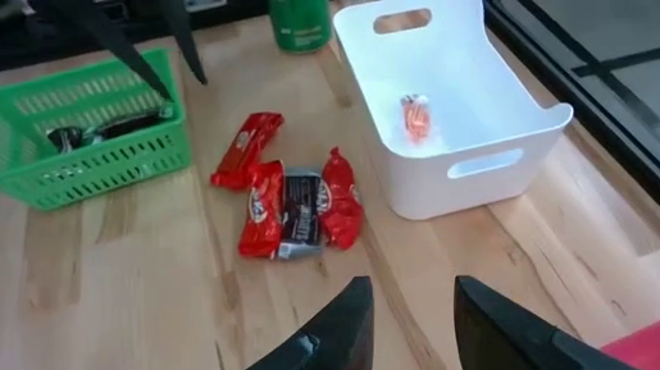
Comparing distances from the fingertips to the white basket @ (469,168) and to the green basket @ (82,96), the shorter one belongs to the white basket.
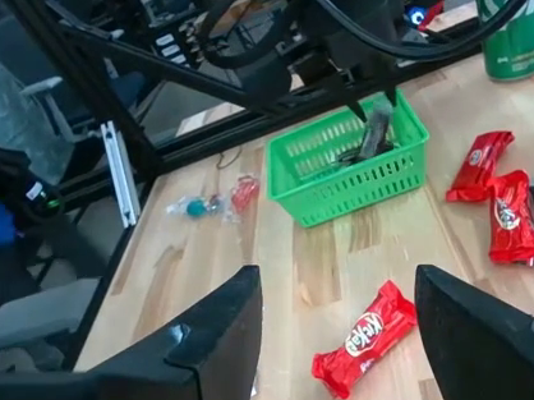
Comparing distances from the fingertips to the green drink can @ (514,47) and to the red-wrapped candy @ (386,321), the shorter one belongs to the red-wrapped candy.
